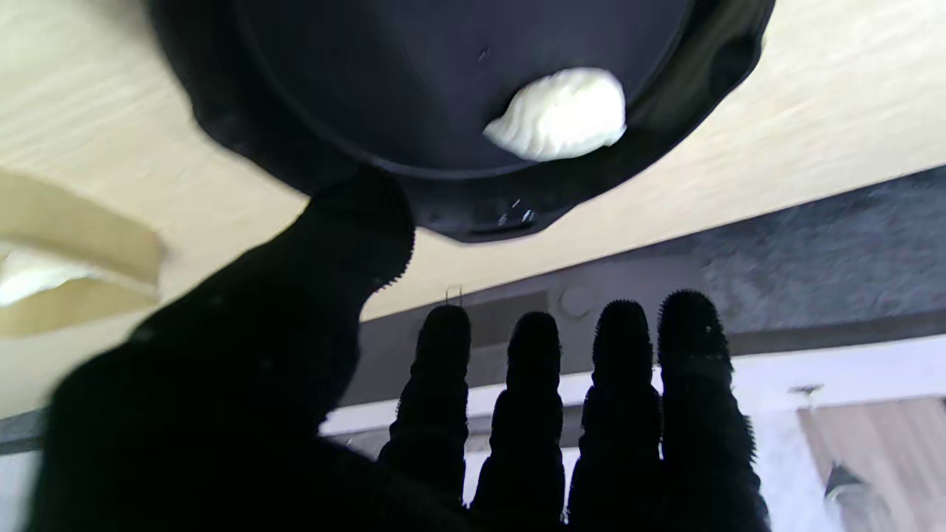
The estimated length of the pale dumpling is 71 mm.
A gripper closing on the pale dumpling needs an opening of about 43 mm.
